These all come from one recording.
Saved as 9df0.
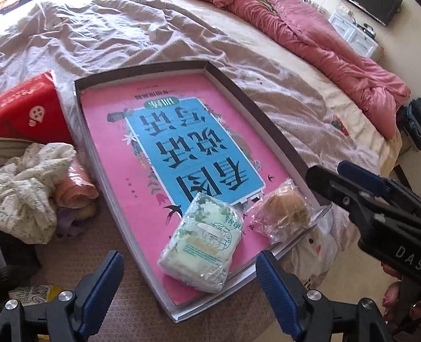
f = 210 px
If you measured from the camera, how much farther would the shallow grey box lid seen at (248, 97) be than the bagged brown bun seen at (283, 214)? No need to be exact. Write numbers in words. Ten centimetres.
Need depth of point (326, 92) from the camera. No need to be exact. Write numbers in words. Fifty-one centimetres.
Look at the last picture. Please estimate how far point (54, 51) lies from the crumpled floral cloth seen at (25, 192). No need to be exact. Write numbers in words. Forty centimetres.
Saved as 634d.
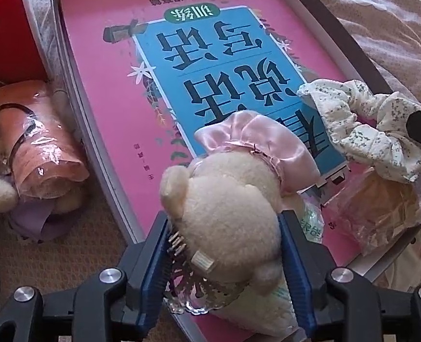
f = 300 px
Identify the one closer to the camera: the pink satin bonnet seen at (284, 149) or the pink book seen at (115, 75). The pink satin bonnet.
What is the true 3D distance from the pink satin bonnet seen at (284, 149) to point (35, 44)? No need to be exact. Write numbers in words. Seventeen centimetres.
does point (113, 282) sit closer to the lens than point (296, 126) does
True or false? True.
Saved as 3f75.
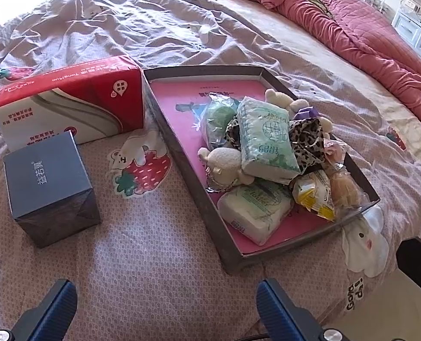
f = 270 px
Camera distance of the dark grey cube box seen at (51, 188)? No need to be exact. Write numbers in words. Nineteen centimetres.
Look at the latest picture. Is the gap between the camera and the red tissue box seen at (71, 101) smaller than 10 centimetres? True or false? False.
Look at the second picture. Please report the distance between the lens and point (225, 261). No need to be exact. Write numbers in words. Nine centimetres.
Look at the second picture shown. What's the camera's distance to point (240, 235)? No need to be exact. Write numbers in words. Ten centimetres.
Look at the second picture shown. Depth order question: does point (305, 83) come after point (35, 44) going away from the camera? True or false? True.
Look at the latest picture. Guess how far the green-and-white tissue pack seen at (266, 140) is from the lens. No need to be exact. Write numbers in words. Twenty-three centimetres.
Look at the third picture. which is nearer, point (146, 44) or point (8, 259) Point (8, 259).
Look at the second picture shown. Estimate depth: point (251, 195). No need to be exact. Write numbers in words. Eleven centimetres.
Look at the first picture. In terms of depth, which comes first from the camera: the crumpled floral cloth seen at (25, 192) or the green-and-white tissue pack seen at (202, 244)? The crumpled floral cloth.
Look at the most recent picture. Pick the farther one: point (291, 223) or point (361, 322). Point (361, 322).
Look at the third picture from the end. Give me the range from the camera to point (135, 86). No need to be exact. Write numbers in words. Twenty-seven centimetres.
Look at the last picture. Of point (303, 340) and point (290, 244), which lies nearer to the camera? Point (303, 340).
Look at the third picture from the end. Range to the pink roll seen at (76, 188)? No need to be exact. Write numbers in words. Fourteen centimetres.
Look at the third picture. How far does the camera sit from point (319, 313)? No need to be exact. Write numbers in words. Twenty-four centimetres.
